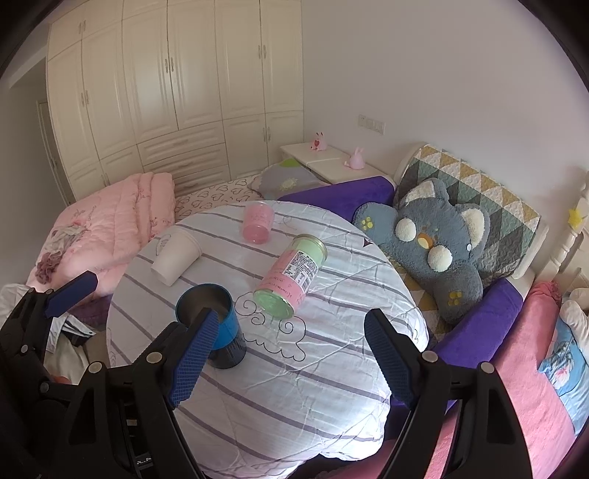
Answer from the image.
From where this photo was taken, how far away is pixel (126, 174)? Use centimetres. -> It's roughly 153.6 centimetres from the lens.
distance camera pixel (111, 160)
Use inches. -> Roughly 54.7 inches from the viewpoint.
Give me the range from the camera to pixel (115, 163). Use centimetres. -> 142.2 centimetres.
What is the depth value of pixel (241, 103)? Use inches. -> It's about 64.7 inches away.
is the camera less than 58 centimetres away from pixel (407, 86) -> No
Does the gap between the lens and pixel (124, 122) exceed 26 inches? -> Yes
